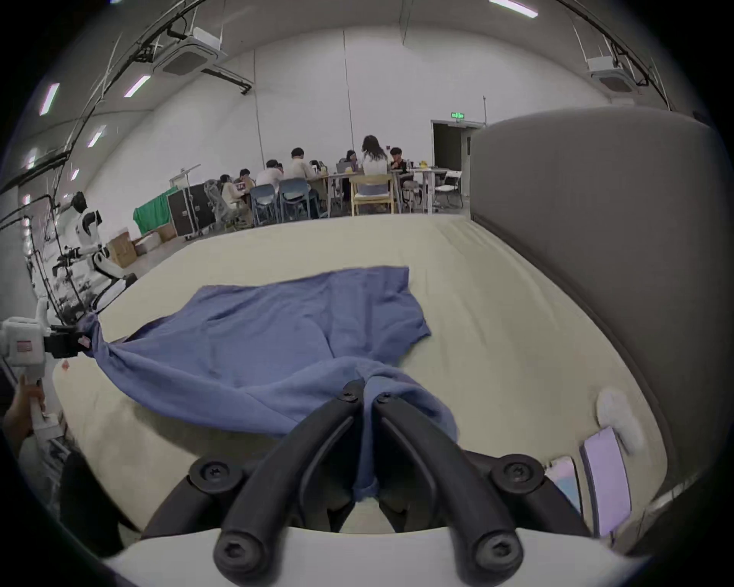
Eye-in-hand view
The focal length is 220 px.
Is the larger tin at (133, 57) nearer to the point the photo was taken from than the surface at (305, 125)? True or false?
I don't see a larger tin.
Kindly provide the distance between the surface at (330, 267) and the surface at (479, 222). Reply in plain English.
They're about 84.8 cm apart.
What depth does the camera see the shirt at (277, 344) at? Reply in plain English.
Close to 35.8 cm.
